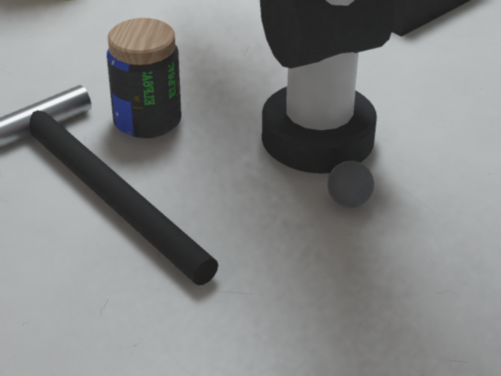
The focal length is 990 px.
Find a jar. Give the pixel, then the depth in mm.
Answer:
[144,77], 879 mm

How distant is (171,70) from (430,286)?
0.300 metres

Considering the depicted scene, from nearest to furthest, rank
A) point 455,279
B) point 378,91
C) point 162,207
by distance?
point 455,279 < point 162,207 < point 378,91

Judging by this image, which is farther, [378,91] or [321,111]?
[378,91]

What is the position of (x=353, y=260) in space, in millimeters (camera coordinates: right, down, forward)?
(83, 59, 804)

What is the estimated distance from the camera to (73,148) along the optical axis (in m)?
0.874

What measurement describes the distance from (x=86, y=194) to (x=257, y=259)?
16.9 centimetres

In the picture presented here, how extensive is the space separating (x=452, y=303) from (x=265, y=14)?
0.289 meters

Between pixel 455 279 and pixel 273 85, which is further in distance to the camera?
pixel 273 85

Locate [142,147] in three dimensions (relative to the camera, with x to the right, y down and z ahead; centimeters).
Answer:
(-9.9, -3.7, 91.8)

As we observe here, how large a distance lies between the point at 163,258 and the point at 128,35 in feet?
0.698

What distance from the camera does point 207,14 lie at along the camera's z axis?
3.631 feet

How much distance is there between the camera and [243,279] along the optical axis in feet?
2.579

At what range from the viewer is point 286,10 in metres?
0.808

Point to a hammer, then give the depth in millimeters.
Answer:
[105,178], 843 millimeters

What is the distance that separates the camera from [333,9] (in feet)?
2.624

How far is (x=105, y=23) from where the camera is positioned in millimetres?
1090

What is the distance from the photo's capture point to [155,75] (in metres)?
0.881

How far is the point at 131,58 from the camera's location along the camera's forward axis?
87.0 centimetres
